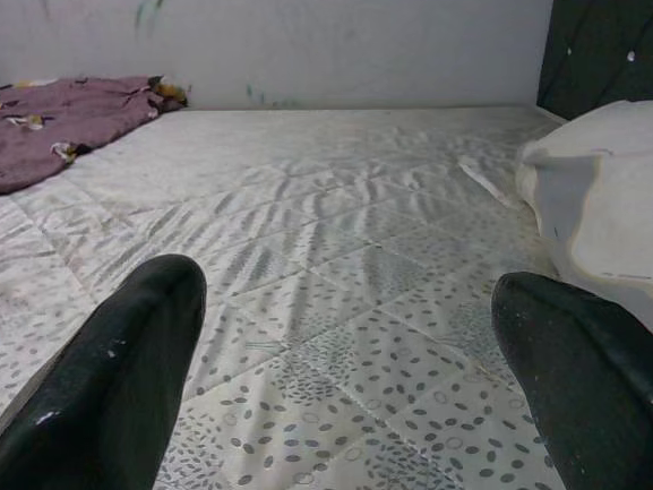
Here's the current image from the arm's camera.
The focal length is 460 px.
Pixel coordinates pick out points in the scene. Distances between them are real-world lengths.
- Between the spot at (469, 186) and the spot at (283, 446), how far is it? Round it.
- 56 cm
- Looking at this photo, is the spot at (469, 186) farther from the camera than the spot at (283, 446)? True or false?
- true
- Say whether the spot at (54, 240) is located less than 99 cm from the camera that shot this. True or false?
- true
- What distance is the spot at (40, 128) from the camera at? Round it.
- 107 cm
- Does the gap between the lens and the spot at (342, 484) exceed 20 cm? True or false?
- true
- What is the true 3D distance from the spot at (352, 320) to the spot at (40, 128)? Round it.
- 101 cm
- How far would I have to move to get from the spot at (418, 460) to the spot at (342, 484) in a straight line? Round it.
- 5 cm
